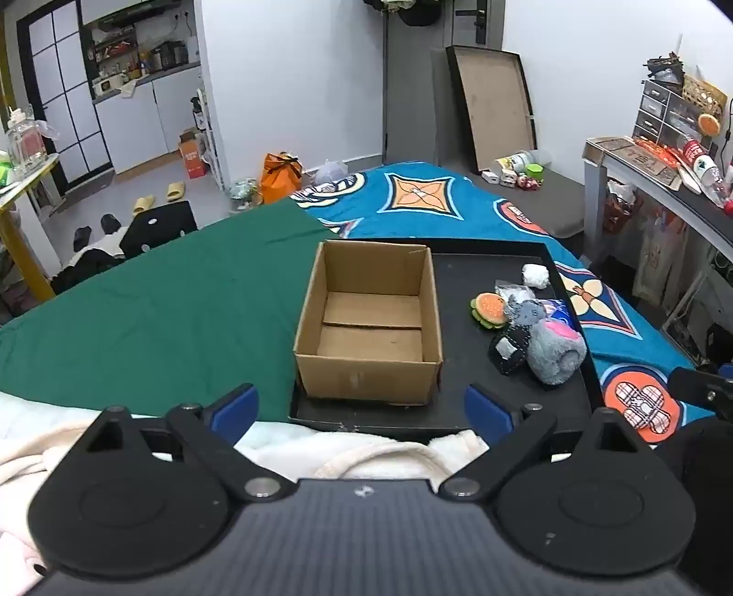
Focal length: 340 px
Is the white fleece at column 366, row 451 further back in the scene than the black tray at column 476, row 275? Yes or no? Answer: no
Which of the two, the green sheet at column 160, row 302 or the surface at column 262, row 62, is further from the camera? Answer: The surface at column 262, row 62 is further.
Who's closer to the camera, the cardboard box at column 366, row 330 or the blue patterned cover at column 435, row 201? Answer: Pretty sure it's the cardboard box.
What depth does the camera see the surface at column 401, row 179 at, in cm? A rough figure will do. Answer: 79 cm or so.
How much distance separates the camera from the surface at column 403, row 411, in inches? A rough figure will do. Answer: About 15 in from the camera.
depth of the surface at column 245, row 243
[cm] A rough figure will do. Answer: The camera is 64 cm from the surface at column 245, row 243.
